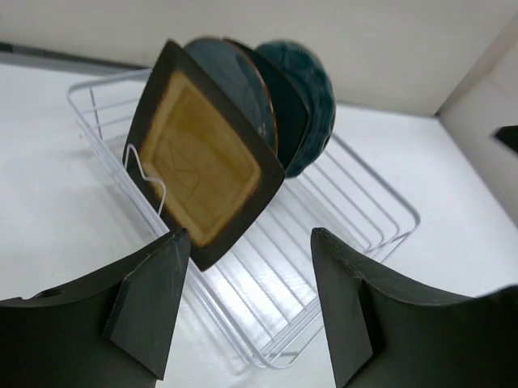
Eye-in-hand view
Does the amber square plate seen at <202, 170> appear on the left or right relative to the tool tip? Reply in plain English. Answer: To bring the tool in line with the amber square plate seen at <202, 170>, nudge it left.
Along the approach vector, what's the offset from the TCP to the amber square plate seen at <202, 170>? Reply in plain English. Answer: In the gripper's forward direction, the gap from the tips to the amber square plate seen at <202, 170> measures 154 millimetres.
